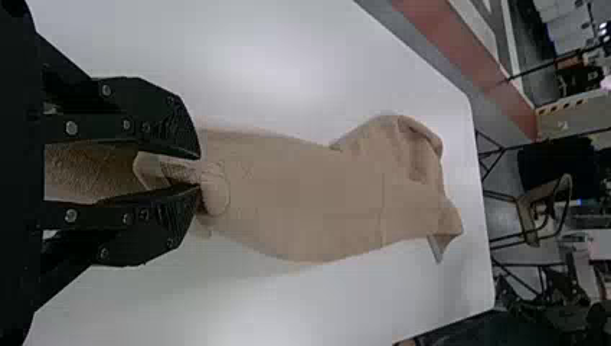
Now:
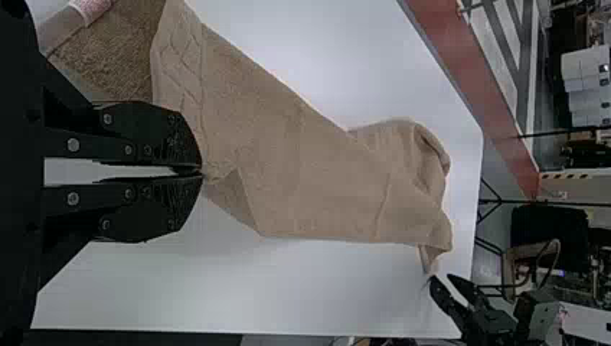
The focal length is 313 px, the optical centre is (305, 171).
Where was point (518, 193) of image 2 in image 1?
[519, 137]
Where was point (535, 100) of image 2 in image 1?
[514, 39]
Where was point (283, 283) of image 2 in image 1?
[301, 320]
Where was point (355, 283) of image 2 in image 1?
[374, 293]
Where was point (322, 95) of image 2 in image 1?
[295, 121]
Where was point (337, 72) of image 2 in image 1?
[305, 91]
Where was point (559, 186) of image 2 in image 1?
[558, 117]
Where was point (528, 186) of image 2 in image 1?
[527, 126]
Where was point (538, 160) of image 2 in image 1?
[531, 97]
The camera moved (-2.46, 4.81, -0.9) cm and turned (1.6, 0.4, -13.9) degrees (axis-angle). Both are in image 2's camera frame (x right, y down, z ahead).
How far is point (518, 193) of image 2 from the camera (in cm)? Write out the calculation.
Match in image 1: (519, 137)
Lens distortion: small
Without the rotation = (519, 137) rotated by (-1.6, -0.4, 13.9) degrees = (517, 198)
Shift in y = 198 - 193 = 5 px, too small to triangulate
Depth ~ 479.1 cm
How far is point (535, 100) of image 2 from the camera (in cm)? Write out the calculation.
Match in image 1: (514, 39)
Lens distortion: small
Without the rotation = (514, 39) rotated by (-1.6, -0.4, 13.9) degrees = (533, 102)
Shift in x = 533 - 535 = -2 px, too small to triangulate
Depth ~ 600.7 cm
